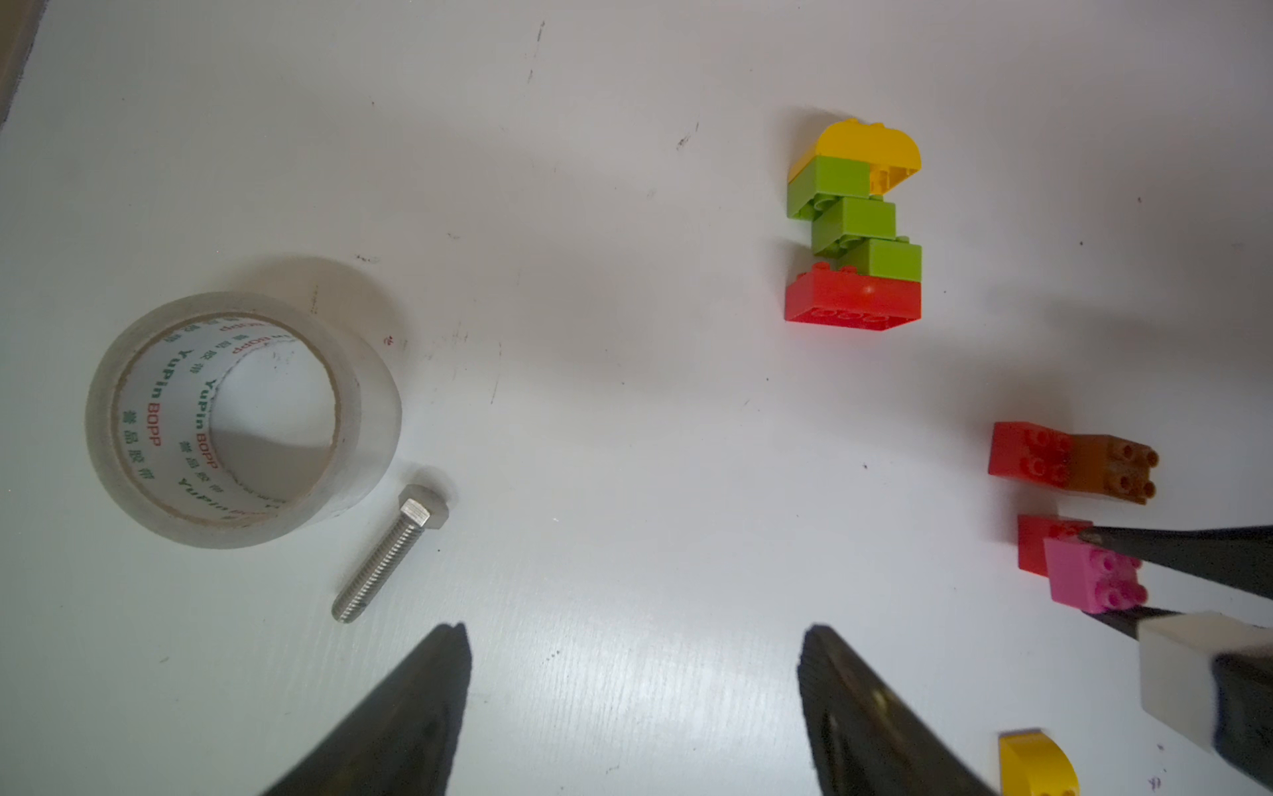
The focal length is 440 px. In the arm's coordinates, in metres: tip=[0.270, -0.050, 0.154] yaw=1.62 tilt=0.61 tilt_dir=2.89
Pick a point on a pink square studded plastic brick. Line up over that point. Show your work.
Pink square studded plastic brick: at (1091, 576)
Where the gripper would land: (581, 528)
Error right in the picture ≈ 0.259 m
Error up in the picture ≈ -0.023 m
Picture right, in the arm's axes = (cos(yaw), sin(yaw)) = (cos(1.62), sin(1.62)) = (-0.049, 0.999)
Picture up, in the arm's axes = (-sin(yaw), cos(yaw)) = (-0.999, -0.049)
Move = error right × picture right + error up × picture up = 0.259 × (-0.049, 0.999) + (-0.023) × (-0.999, -0.049) = (0.010, 0.260) m
New position = tip + move = (0.270, -0.050) + (0.010, 0.260) = (0.280, 0.210) m
Length of the move = √(0.010² + 0.260²) = 0.260 m
Lined up before the move (within 0.02 m)? 0.260 ≥ 0.02, so no
